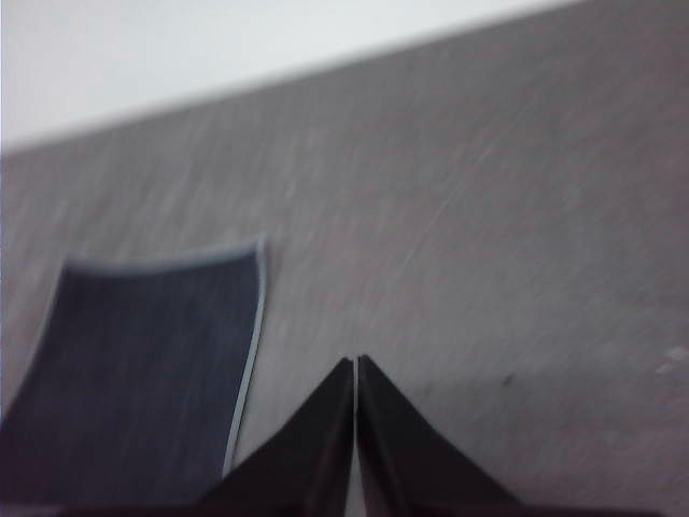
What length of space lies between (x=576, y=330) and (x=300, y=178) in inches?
13.28

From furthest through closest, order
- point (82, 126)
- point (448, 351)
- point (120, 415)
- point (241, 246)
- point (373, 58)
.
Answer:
point (82, 126), point (373, 58), point (241, 246), point (120, 415), point (448, 351)

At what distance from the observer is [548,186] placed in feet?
1.444

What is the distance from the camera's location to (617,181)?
42.2 cm

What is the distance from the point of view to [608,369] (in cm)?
31.8

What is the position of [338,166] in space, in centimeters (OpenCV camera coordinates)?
(-1.7, -10.3, 55.4)

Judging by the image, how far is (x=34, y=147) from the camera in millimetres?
847

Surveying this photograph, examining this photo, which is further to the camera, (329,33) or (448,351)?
(329,33)

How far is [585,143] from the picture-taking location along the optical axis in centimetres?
46.4

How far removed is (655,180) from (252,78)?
55.3 centimetres

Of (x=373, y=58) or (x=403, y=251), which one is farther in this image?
(x=373, y=58)

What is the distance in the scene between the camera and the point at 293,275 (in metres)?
0.457

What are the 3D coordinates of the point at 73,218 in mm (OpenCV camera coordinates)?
(-367, -51, 642)

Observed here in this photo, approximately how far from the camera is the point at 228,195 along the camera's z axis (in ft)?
1.889

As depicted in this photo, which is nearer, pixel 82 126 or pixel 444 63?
pixel 444 63

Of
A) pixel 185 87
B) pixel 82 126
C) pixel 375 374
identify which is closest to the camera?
pixel 375 374

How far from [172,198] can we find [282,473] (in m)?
0.585

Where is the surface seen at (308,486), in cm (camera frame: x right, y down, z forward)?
(-0.6, 3.3, 7.0)

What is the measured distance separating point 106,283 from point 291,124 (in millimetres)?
302

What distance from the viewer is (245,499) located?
0.067 metres

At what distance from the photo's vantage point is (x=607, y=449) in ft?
0.940

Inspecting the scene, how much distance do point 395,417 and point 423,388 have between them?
26.3 cm

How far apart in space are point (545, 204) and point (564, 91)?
0.176 m
